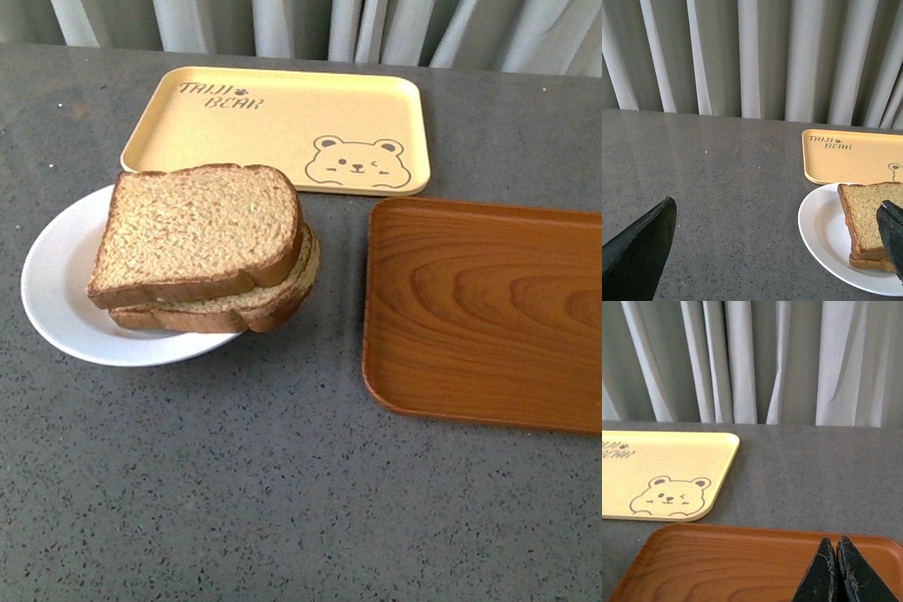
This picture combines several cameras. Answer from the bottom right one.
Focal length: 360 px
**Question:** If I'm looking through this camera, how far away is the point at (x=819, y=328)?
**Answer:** 59.7 cm

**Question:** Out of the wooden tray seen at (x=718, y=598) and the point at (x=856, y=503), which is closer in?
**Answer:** the wooden tray seen at (x=718, y=598)

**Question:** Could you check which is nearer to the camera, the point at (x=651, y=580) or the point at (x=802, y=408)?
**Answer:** the point at (x=651, y=580)

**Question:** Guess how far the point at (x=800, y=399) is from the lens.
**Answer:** 67.0 cm

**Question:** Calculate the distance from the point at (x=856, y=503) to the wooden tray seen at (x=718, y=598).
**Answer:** 21.9 cm

